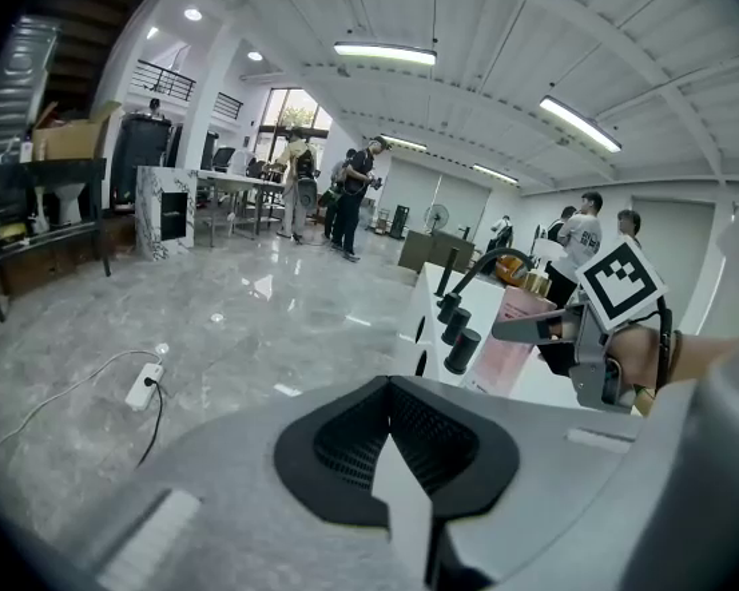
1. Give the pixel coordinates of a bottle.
499,356
